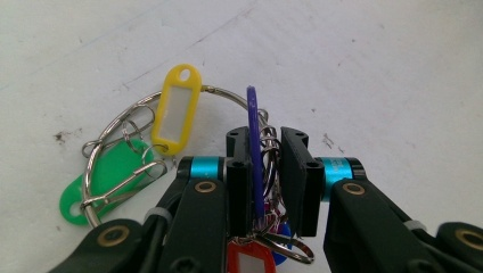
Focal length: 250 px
The yellow tag at (181, 88) less wide than 0.04 metres?
[A] No
[B] Yes
B
how far is the yellow tag at (181, 88) from the green tag at (120, 162) in real life
[A] 0.092 metres
[B] 0.048 metres
B
Measure the yellow tag at (181, 88) for me, longest side.
[A] 0.050 metres
[B] 0.077 metres
A
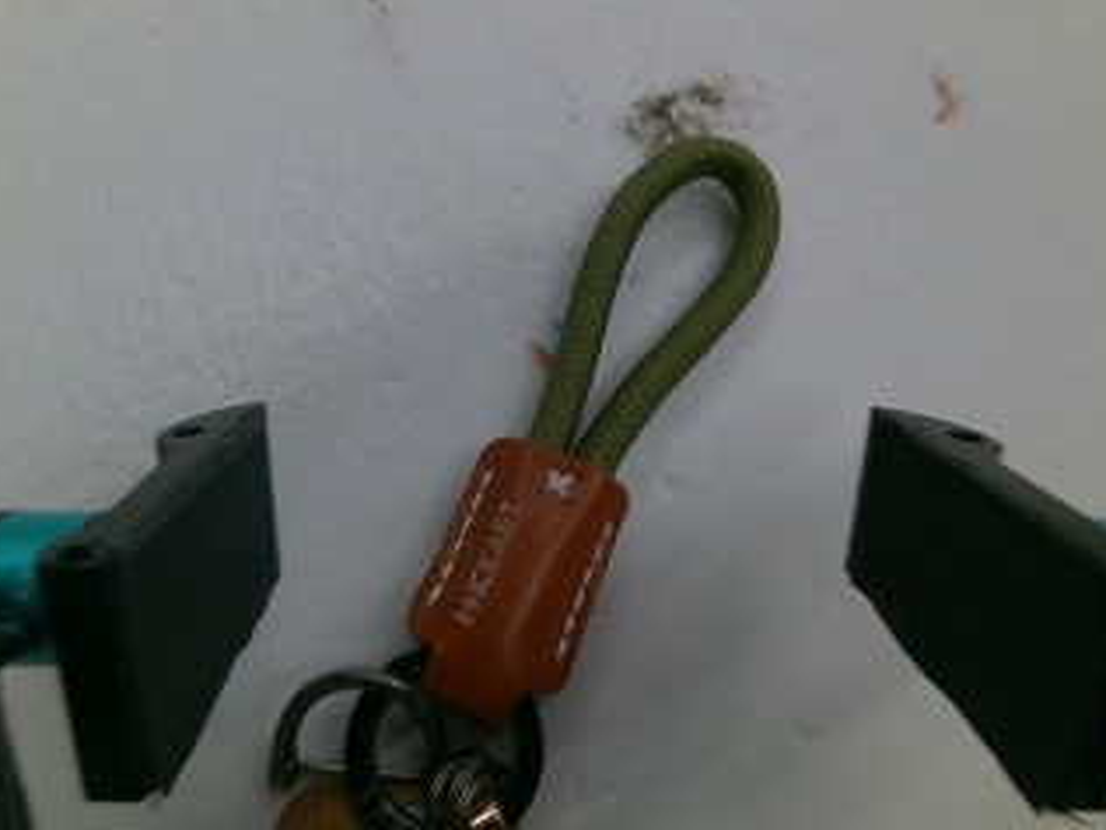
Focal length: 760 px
The red tag less wide than 0.04 metres?
[A] No
[B] Yes
B
Measure the red tag for me, longest side.
[A] 0.040 metres
[B] 0.058 metres
A
